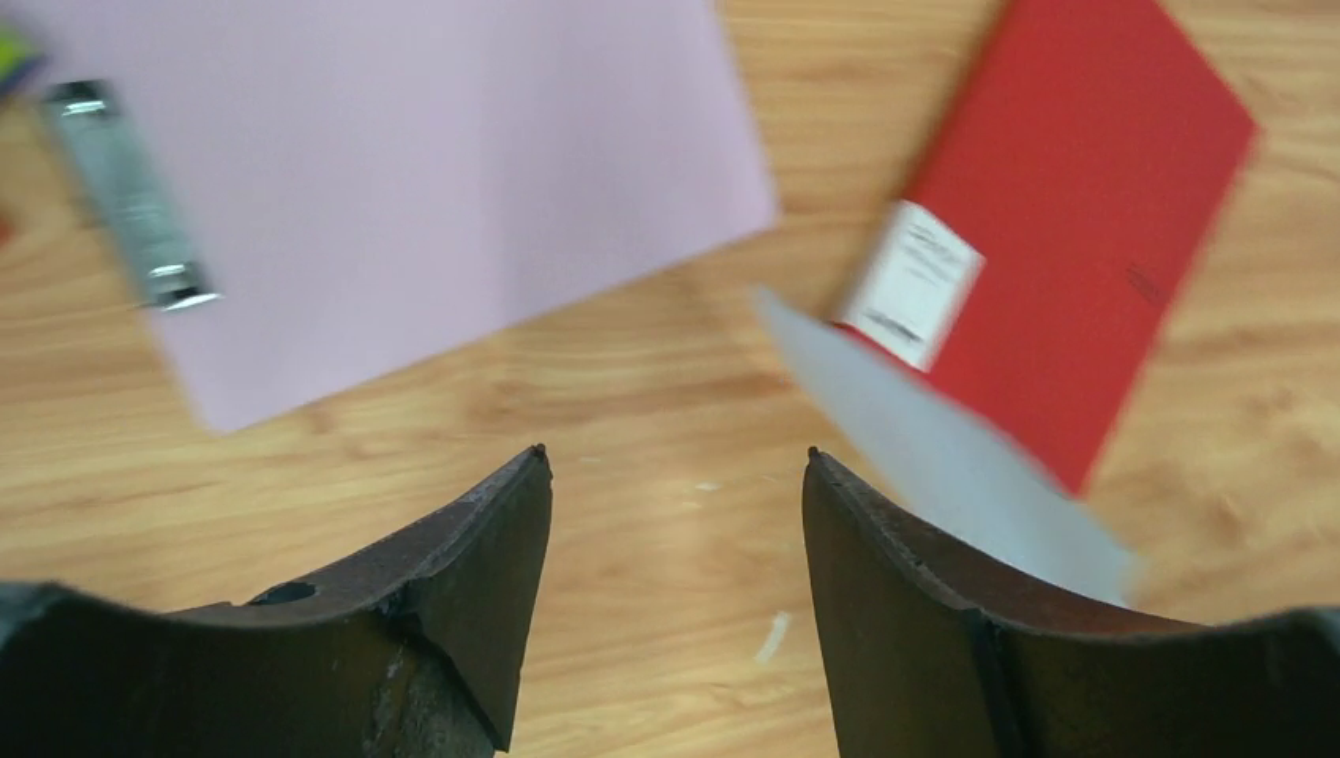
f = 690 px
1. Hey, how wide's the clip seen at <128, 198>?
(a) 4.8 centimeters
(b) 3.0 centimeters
(b)
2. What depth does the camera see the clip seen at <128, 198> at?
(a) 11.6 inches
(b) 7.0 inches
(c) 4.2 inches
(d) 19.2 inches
(a)
